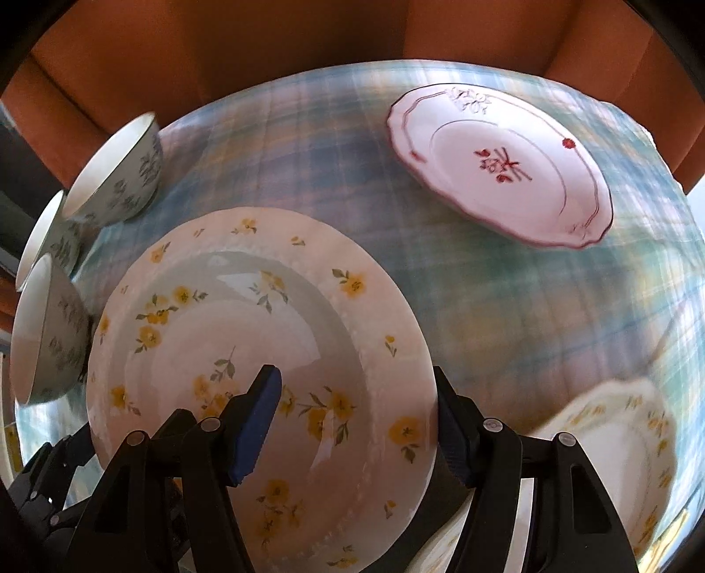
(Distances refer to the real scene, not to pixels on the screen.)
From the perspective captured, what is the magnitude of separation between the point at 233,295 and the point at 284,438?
7.0 cm

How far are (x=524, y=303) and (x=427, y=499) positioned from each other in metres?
0.12

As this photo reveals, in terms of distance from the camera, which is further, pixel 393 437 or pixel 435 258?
pixel 435 258

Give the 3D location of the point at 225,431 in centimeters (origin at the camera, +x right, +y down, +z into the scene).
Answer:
(-3.7, 3.8, 6.7)

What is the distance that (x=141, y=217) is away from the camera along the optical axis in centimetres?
19.2

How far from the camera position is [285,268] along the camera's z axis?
0.10m

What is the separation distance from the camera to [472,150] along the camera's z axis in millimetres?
166

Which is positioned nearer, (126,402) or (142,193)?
(126,402)

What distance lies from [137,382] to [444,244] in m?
0.19

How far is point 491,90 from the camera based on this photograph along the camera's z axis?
0.531 ft

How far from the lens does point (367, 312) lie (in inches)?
3.77

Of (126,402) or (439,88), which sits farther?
(439,88)

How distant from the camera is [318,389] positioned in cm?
10.9

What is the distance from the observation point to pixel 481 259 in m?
0.14

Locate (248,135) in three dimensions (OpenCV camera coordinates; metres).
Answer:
(-0.097, -0.157, 0.208)

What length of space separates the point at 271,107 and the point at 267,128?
44mm

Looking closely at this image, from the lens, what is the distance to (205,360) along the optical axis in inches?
4.75

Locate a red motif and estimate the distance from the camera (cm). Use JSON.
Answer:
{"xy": [498, 162], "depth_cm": 16.2}
